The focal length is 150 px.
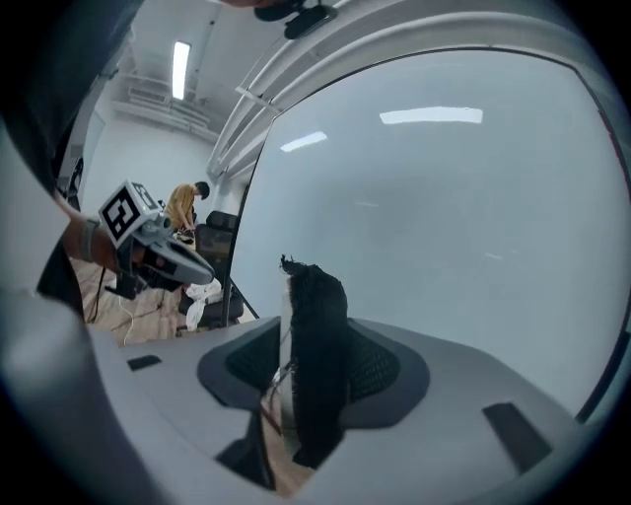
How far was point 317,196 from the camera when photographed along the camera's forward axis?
350 mm

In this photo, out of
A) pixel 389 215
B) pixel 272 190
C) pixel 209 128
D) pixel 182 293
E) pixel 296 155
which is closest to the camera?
pixel 389 215

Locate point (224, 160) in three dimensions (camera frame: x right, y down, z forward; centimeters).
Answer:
(-149.8, -144.5, 206.5)

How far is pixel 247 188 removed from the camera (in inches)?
27.70

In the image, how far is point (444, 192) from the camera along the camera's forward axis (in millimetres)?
173

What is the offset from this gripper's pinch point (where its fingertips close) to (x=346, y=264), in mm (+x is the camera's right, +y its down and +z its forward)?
(69, -18, 169)

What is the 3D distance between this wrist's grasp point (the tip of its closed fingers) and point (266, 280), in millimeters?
385

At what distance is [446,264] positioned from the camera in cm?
16.5

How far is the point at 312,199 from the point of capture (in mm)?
361

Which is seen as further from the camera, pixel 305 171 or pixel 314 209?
pixel 305 171

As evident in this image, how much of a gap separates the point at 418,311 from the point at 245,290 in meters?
0.583

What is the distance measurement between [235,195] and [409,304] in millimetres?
3387

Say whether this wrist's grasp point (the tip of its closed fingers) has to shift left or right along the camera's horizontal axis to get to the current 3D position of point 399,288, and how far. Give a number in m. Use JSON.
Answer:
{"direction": "right", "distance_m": 0.139}

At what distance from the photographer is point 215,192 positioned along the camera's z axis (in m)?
2.927

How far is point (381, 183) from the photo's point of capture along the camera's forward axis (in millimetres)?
245

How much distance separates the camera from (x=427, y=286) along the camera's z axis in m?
0.178

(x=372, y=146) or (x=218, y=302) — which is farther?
(x=218, y=302)

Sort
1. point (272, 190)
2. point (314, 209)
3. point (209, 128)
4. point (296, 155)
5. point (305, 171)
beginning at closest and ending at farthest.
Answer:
point (314, 209) < point (305, 171) < point (296, 155) < point (272, 190) < point (209, 128)

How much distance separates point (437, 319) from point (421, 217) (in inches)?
5.93

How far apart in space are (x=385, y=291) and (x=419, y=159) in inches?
9.08

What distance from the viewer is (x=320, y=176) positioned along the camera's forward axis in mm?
351

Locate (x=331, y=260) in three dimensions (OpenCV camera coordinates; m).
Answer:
(0.037, 0.029, 0.299)

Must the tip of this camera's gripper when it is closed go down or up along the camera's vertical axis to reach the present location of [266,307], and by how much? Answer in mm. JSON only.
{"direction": "down", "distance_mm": 142}

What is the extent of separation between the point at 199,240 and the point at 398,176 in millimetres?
1577

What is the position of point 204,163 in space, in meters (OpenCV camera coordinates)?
(-2.431, -1.855, 2.612)

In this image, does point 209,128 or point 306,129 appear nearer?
point 306,129

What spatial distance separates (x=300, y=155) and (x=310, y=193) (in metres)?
0.167
